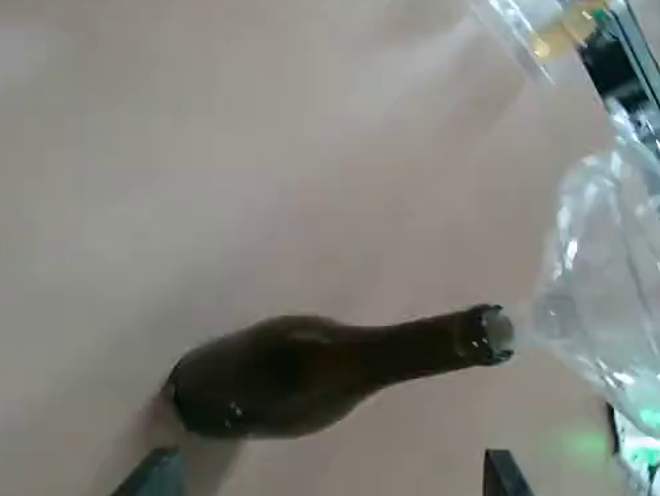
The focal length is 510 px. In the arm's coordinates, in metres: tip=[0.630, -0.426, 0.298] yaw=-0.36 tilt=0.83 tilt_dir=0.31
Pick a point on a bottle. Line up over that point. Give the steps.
Bottle: pixel (297, 373)
Where the gripper would land: (94, 465)
Gap right in the picture ≈ 0.073 m
Gap up in the picture ≈ 0.054 m
Picture right, in the arm's axes = (cos(yaw), sin(yaw)) = (cos(-0.36), sin(-0.36)) = (0.936, -0.352)
Picture up, in the arm's axes = (-sin(yaw), cos(yaw)) = (0.352, 0.936)
Move = gap right × picture right + gap up × picture up = 0.073 × (0.936, -0.352) + 0.054 × (0.352, 0.936) = (0.087, 0.025) m
Target = tip + move = (0.630, -0.426) + (0.087, 0.025) = (0.717, -0.401) m
Length of the move = √(0.087² + 0.025²) = 0.091 m
Lined up before moving (within 0.02 m)? 0.091 ≥ 0.02, so no
